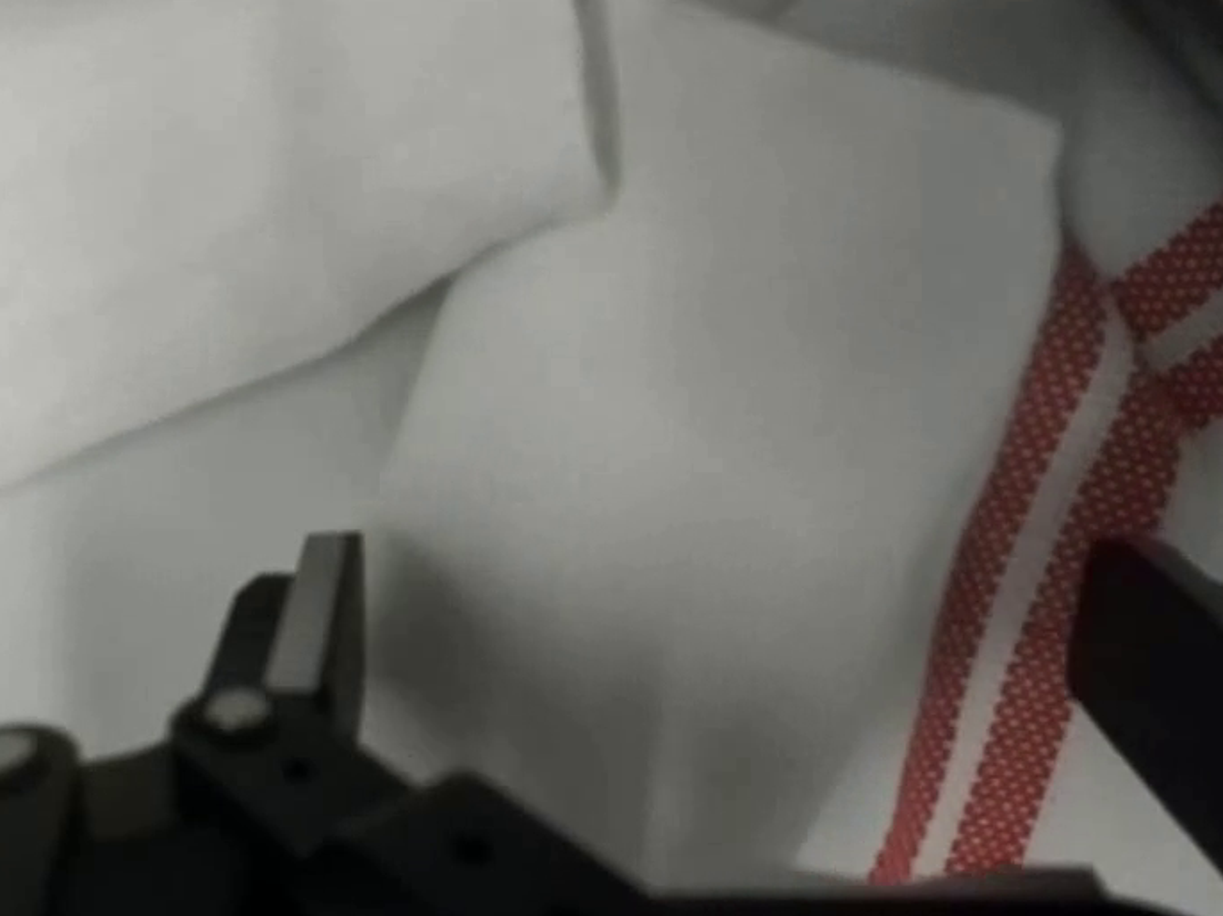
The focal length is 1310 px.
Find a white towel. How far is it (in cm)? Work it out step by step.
Location: (715, 396)
Edge pixels: (432, 341), (955, 539)
Apparent span = sqrt((955 - 432)^2 + (539 - 341)^2) = 559 px
True span: about 6.4 cm
Depth = focal length * true span / apparent span = 1310 * 6.4 / 559 = 15.0 cm
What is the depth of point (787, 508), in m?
0.143
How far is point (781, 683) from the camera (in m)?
0.148
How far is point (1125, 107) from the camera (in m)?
0.150
